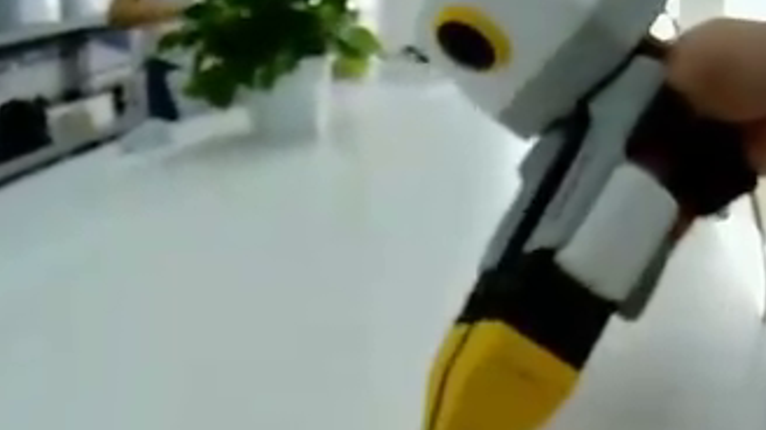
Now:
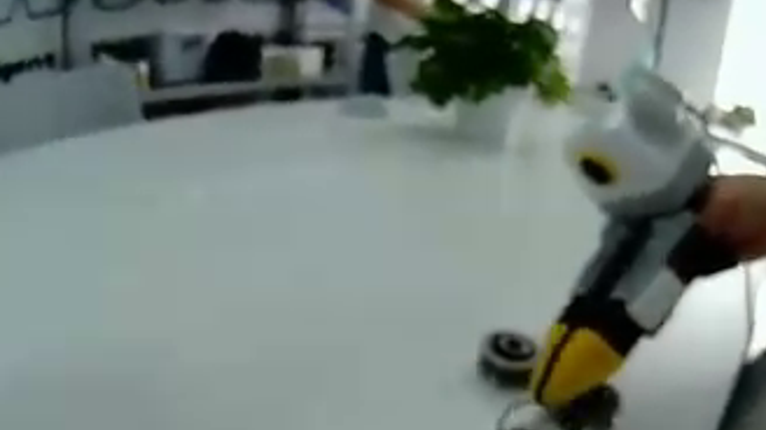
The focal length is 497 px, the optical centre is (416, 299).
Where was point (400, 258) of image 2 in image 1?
[178, 351]
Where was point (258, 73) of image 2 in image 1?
[47, 139]
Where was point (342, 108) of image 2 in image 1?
[125, 145]
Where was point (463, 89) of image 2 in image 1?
[248, 77]
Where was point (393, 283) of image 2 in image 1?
[168, 414]
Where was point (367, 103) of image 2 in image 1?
[152, 132]
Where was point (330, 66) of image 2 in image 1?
[122, 110]
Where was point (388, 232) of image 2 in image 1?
[160, 305]
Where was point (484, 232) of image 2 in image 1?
[308, 256]
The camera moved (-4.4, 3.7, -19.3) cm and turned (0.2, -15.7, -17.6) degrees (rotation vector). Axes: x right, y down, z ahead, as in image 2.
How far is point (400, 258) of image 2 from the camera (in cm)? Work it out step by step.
Same point in image 1: (178, 351)
Lens distortion: too large to triangulate
Estimated depth: about 45.6 cm
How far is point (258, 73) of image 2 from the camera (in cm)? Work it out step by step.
Same point in image 1: (47, 139)
Lens distortion: too large to triangulate
Estimated depth: about 217.3 cm
